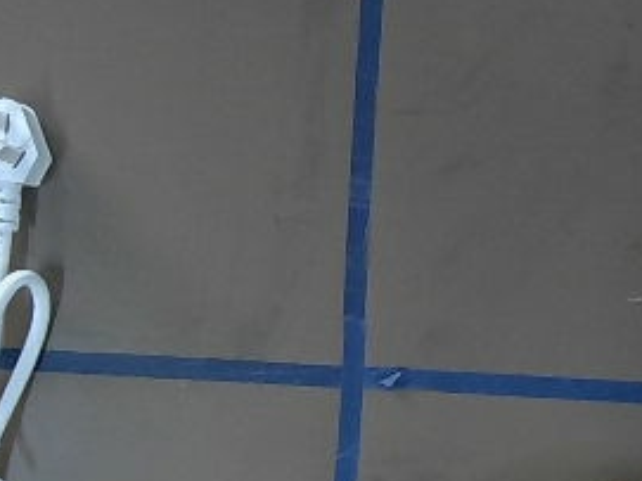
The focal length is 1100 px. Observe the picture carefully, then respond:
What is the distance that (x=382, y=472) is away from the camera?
48.5cm

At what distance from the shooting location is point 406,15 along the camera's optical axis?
0.490 metres

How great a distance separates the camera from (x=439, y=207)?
488mm

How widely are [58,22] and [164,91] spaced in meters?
0.055

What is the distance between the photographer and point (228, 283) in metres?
0.488

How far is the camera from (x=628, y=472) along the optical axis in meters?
0.484

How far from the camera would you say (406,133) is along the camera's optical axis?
19.25 inches

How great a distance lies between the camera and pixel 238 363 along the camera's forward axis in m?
0.487

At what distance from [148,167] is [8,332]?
0.310 ft

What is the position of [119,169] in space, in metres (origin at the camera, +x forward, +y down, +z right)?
(0.490, -0.031, -0.088)

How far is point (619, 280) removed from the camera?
48.7cm

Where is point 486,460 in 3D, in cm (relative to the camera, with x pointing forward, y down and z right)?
(48.5, 9.8, 7.4)

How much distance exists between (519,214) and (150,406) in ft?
0.605

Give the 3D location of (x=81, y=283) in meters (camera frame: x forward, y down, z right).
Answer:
(0.488, 0.019, -0.105)

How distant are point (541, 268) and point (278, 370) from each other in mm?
125

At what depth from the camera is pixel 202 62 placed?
0.490m

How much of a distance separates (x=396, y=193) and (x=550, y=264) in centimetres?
7.6

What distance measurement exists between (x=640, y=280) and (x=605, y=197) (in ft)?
0.132
